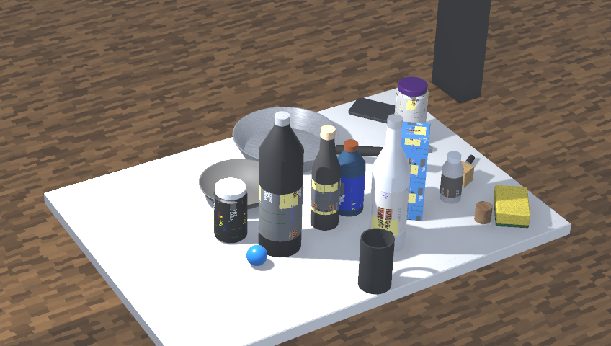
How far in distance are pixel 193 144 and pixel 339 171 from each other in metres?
1.54

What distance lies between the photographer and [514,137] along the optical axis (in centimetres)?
445.7

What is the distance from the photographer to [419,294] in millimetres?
3789

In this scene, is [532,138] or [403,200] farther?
[532,138]

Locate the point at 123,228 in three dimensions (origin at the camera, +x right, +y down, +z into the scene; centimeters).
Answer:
(-37.8, 11.5, 295.1)

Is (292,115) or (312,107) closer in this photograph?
(292,115)

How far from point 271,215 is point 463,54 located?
1.84 meters

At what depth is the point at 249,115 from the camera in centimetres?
325.2

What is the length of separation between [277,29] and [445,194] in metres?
2.08

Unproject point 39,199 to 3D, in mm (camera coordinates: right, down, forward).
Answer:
(-769, 76, 4111)

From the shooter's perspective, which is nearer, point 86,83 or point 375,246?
point 375,246

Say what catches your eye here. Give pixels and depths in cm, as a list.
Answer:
- jar [230,210]: 286.3 cm

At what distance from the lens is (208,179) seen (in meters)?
3.06

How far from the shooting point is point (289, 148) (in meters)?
2.75

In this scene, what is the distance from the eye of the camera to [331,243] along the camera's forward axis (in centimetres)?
292.5

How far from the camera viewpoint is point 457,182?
119.14 inches

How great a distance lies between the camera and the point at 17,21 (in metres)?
5.01

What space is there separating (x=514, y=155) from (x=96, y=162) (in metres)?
1.28
